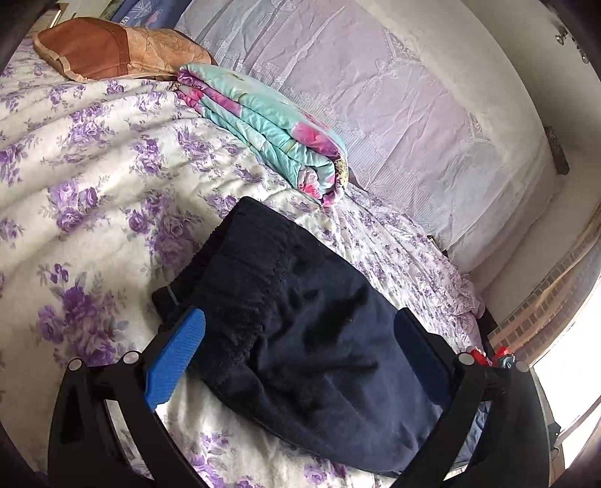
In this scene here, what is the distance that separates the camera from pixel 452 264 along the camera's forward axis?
87.7 centimetres

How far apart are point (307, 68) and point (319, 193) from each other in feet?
1.765

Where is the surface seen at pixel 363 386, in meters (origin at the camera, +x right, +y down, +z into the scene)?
(0.046, 0.099, 0.137)

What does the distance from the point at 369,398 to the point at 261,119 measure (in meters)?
0.443

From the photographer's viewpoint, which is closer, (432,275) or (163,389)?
(163,389)

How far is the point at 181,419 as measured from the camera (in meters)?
0.076

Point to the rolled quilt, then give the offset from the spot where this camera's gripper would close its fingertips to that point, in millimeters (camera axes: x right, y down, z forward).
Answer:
(263,128), offset (-65, -254, 256)

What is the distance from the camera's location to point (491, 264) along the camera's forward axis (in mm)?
875

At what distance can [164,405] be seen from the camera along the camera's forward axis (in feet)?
0.249

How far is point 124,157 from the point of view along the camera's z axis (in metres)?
0.140

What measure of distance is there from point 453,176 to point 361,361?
0.874m

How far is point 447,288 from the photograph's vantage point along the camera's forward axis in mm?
818

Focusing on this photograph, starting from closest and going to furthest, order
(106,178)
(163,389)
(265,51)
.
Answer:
(163,389)
(106,178)
(265,51)

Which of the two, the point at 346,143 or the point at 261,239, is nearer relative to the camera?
the point at 261,239

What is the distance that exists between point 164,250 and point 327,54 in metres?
0.799

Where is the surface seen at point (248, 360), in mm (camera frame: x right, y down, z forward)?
(-27, 62, 113)

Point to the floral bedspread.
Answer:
(94, 188)

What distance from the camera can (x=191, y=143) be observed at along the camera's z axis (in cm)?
25.7

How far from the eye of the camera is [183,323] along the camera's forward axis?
0.085 m
